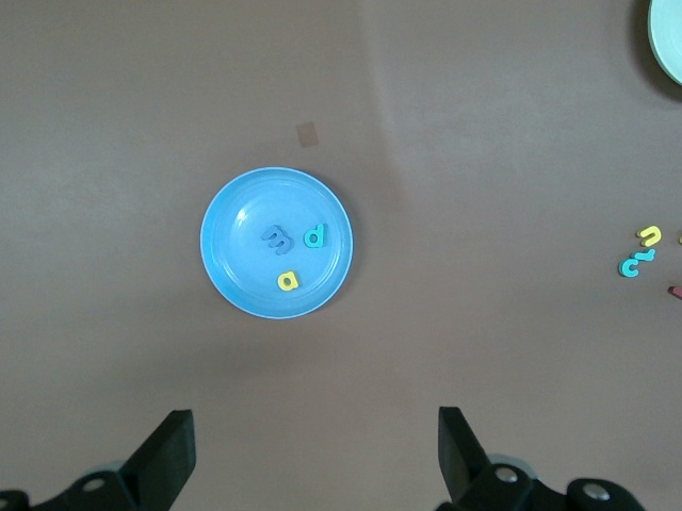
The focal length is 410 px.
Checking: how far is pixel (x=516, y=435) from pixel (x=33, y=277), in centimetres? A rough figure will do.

72

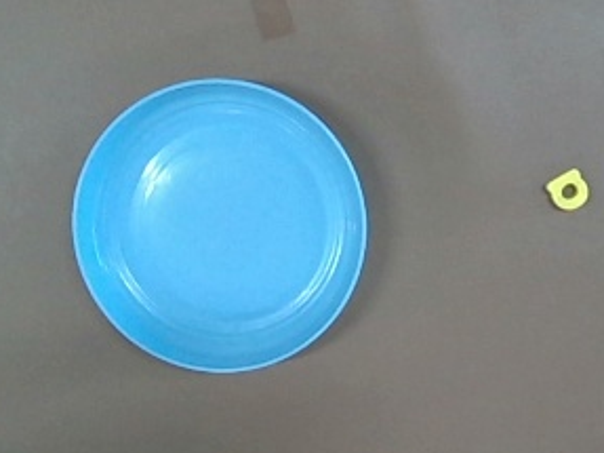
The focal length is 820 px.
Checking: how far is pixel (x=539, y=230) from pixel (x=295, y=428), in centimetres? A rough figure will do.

22

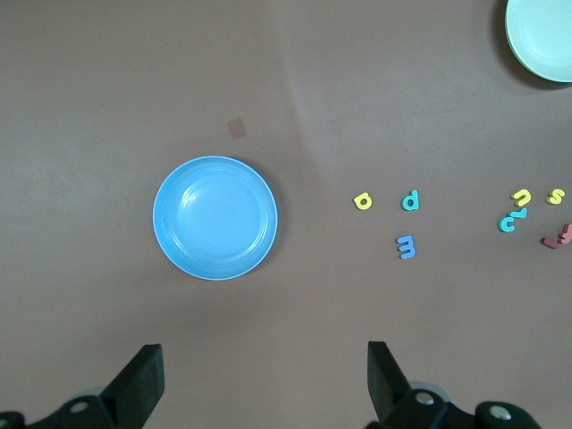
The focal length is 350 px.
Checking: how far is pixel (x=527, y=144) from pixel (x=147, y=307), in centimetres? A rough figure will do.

68

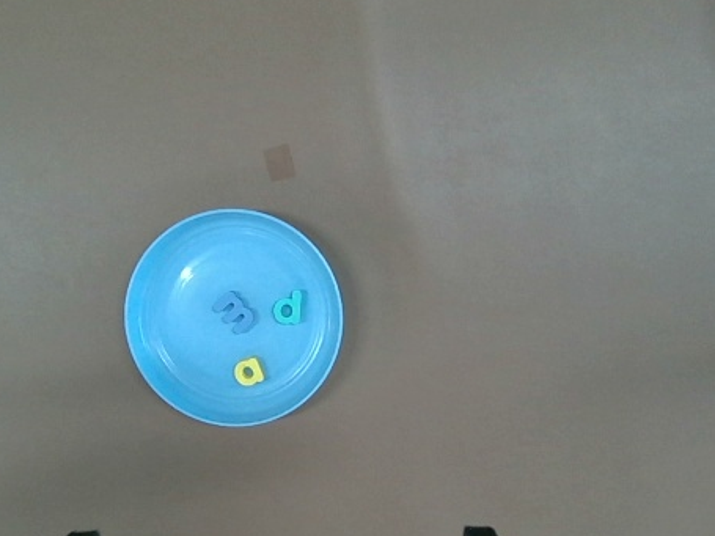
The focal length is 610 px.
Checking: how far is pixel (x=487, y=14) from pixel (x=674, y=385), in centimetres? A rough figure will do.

38

